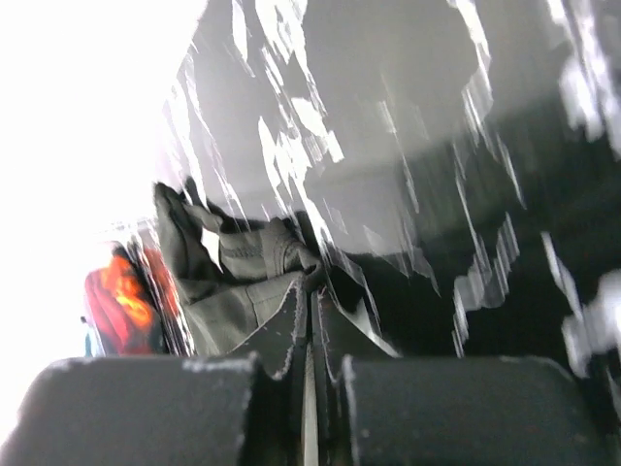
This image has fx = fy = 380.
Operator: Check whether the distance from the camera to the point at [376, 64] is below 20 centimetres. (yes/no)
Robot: yes
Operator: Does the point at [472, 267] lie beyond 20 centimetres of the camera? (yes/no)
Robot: no
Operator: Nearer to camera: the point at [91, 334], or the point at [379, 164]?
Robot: point at [379, 164]
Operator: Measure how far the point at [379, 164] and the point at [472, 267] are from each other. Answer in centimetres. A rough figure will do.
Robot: 4
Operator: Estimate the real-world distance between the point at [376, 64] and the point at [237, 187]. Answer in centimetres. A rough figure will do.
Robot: 12
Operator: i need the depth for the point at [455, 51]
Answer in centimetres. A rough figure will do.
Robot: 8
